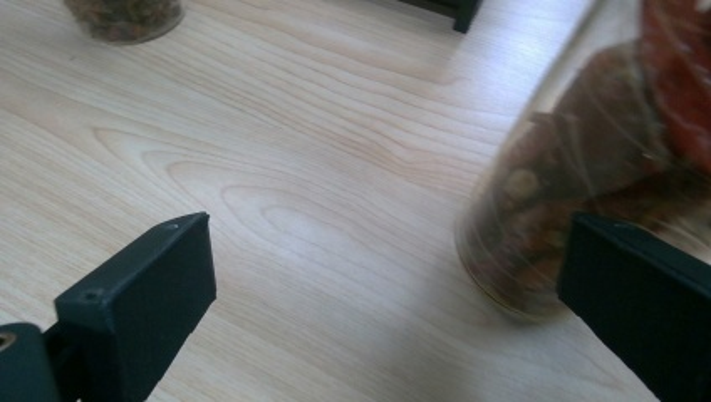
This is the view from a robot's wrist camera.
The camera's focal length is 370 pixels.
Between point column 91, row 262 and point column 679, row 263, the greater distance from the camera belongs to point column 91, row 262.
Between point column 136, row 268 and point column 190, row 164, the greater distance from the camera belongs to point column 190, row 164.
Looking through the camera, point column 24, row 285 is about 13.8cm away.
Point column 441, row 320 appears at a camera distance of 14.1cm.
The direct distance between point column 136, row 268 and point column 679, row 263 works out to 9.5cm.
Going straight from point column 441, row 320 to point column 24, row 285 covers 16.0cm.
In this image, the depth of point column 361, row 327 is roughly 13.8cm.
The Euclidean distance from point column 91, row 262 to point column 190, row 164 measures 5.6cm.
